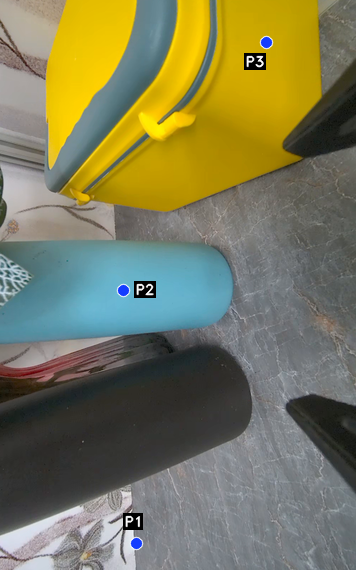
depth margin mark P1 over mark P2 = 26.4 cm
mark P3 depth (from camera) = 14.1 cm
